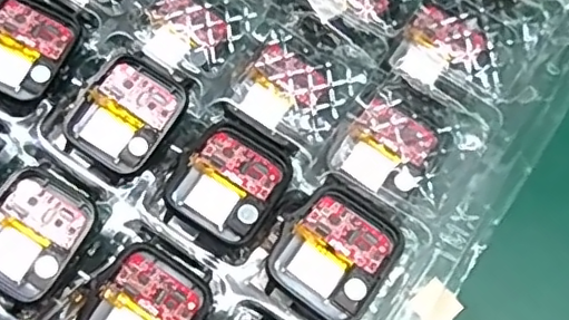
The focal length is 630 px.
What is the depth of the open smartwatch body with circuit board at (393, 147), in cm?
24.8
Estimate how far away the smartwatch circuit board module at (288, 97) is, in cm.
25.5
